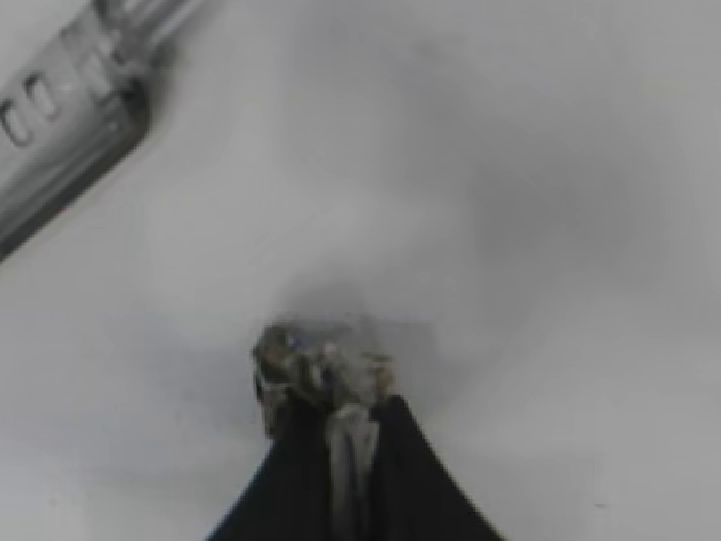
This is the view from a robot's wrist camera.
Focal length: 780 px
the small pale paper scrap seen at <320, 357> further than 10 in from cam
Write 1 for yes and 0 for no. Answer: 0
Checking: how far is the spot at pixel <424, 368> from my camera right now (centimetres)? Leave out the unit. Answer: 12.3
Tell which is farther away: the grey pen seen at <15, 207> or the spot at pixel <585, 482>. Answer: spot at pixel <585, 482>
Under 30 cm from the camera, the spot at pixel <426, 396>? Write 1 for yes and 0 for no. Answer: 1
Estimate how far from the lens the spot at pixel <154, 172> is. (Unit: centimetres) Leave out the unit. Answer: 10.7
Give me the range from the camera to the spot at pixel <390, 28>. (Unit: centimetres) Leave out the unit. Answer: 10.0
